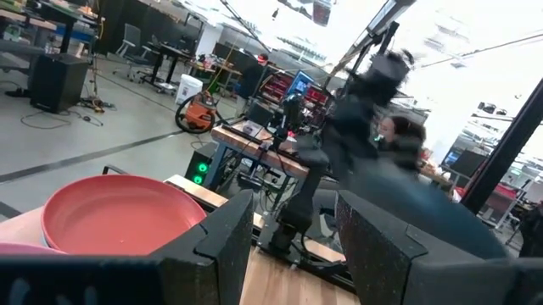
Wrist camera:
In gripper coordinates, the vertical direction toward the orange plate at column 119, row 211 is down.
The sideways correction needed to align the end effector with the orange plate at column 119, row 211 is 22.5 centimeters left.
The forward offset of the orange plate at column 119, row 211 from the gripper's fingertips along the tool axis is 23.2 centimeters.
